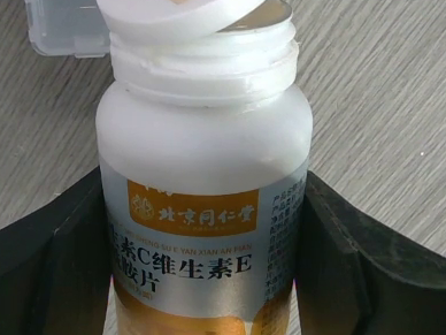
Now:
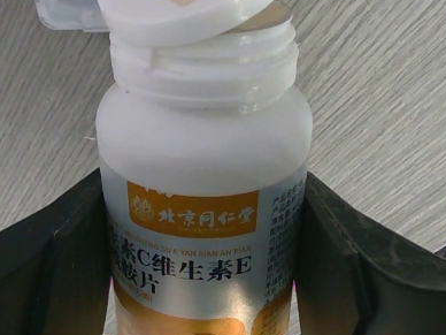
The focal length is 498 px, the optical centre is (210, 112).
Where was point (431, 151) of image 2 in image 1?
[392, 185]
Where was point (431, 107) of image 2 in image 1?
[388, 139]
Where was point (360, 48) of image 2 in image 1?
[323, 83]
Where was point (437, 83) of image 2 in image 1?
[391, 114]
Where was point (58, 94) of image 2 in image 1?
[28, 145]
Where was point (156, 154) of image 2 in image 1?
moved
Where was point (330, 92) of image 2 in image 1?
hidden
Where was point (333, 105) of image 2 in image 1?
hidden
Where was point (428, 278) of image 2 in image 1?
on the gripper
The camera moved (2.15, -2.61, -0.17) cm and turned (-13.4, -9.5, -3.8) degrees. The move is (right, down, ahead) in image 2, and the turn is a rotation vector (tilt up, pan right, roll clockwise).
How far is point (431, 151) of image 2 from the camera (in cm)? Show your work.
Same point in image 1: (392, 185)
Lens distortion: small
With the camera's turn undone = (392, 185) rotated by (13.4, 9.5, 3.8) degrees = (489, 84)
Parallax in y = 84 - 151 = -67 px
Pixels from centre = 84 - 112 = -28 px
Depth = (focal length × move down - pixels from centre × move ahead) / parallax = (498 × (-2.61) - (-28) × (-0.17)) / (-67) = (-1299.78 - 4.76) / (-67) = -1304.54 / (-67) = 19.5 cm
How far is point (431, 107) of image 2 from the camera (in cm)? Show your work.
Same point in image 1: (388, 139)
Lens distortion: small
With the camera's turn undone = (388, 139) rotated by (13.4, 9.5, 3.8) degrees = (493, 35)
Parallax in y = 35 - 107 = -72 px
Pixels from centre = 35 - 112 = -77 px
Depth = (focal length × move down - pixels from centre × move ahead) / parallax = (498 × (-2.61) - (-77) × (-0.17)) / (-72) = (-1299.78 - 13.09) / (-72) = -1312.87 / (-72) = 18.2 cm
